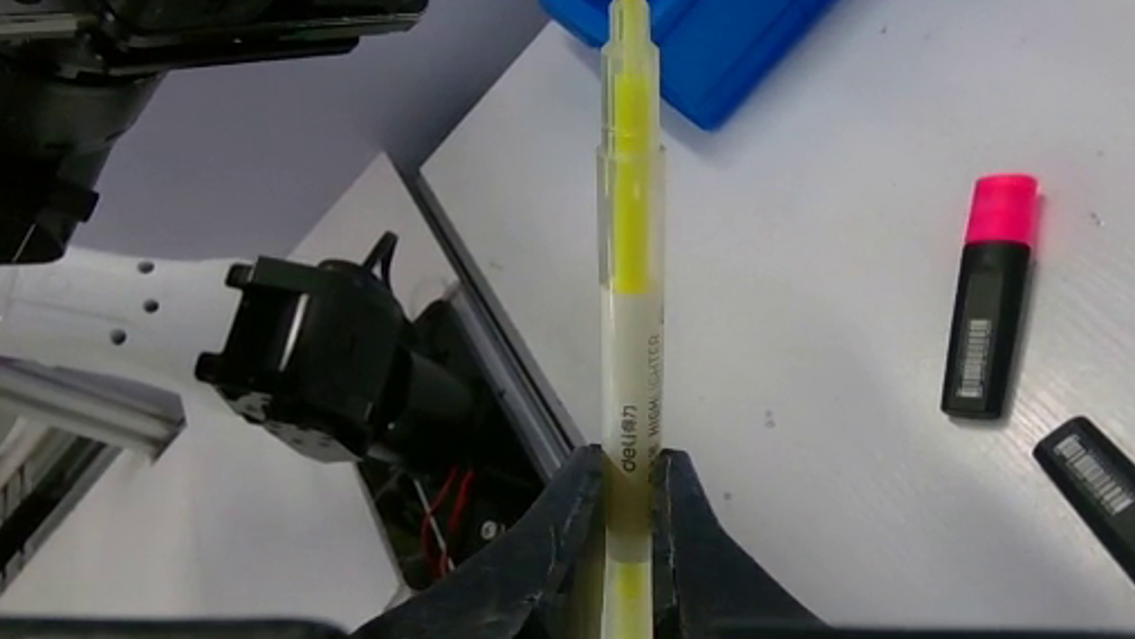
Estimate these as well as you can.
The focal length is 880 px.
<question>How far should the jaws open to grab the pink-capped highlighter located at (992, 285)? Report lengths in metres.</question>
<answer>Approx. 0.026 m.</answer>
